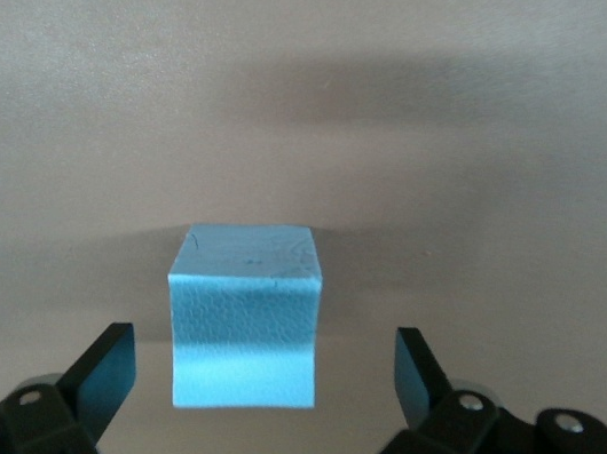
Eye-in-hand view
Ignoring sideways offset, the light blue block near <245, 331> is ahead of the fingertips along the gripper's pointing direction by 0.7 cm.
